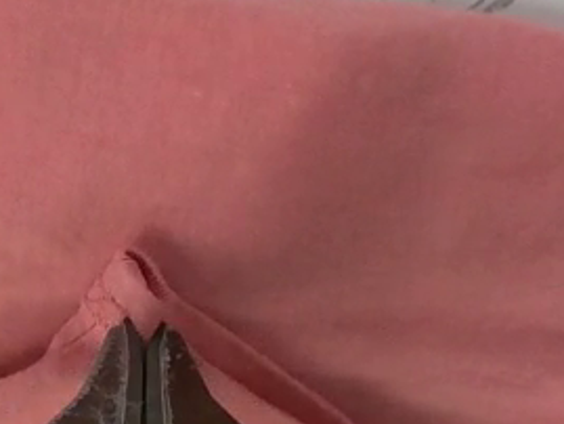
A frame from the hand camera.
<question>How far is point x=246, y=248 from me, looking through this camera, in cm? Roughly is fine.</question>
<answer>The depth is 15 centimeters.</answer>
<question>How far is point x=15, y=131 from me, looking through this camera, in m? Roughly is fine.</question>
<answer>Looks like 0.15 meters.</answer>
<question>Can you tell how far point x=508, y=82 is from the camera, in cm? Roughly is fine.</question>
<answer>14 centimeters.</answer>
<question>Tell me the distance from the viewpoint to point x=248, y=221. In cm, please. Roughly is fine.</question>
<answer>15 centimeters or so.</answer>
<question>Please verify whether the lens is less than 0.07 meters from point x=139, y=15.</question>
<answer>nope</answer>
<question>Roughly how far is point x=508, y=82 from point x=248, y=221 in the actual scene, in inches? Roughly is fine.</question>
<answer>About 2 inches, straight-line.</answer>
